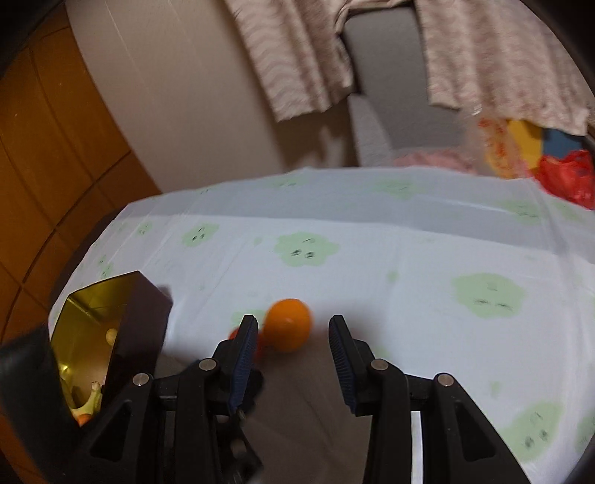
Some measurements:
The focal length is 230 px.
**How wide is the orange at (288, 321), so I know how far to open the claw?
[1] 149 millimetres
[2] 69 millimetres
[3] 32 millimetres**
[3] 32 millimetres

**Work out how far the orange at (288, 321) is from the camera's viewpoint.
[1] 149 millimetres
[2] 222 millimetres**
[1] 149 millimetres

